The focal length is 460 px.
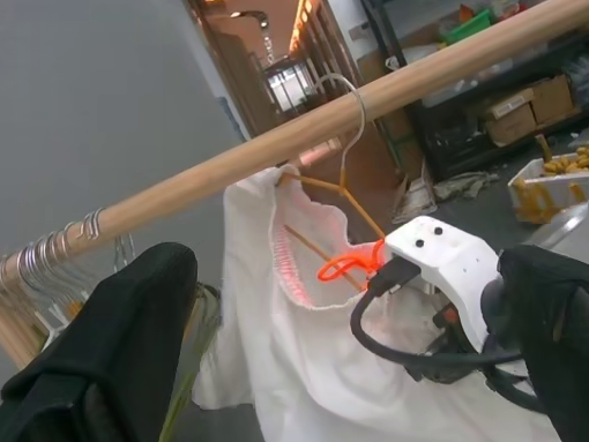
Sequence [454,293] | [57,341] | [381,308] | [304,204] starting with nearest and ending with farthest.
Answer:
[57,341]
[454,293]
[381,308]
[304,204]

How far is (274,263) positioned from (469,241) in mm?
152

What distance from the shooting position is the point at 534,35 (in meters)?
0.251

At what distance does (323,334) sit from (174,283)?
0.264 metres

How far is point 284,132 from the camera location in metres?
0.308

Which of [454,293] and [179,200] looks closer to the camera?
[454,293]

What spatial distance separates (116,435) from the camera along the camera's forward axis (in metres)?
0.066

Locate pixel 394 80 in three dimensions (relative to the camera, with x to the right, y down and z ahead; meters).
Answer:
(0.062, -0.087, 0.279)

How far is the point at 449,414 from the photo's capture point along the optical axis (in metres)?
0.297

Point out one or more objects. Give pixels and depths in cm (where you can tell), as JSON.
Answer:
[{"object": "wooden rail", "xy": [439, 74], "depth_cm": 26.9}, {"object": "orange drawstring", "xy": [347, 264], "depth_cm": 37.8}, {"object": "thin golden wire hanger", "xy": [340, 185]}]

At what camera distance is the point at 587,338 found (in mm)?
68

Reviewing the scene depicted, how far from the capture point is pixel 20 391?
6.2 centimetres

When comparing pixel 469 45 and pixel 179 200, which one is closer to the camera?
pixel 469 45

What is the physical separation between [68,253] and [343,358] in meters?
0.237

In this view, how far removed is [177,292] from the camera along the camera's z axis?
0.297ft

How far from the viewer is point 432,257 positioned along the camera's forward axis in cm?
25.5

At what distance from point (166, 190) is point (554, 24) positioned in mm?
270

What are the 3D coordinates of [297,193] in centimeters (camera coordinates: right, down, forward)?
(0.2, -2.3, 38.2)
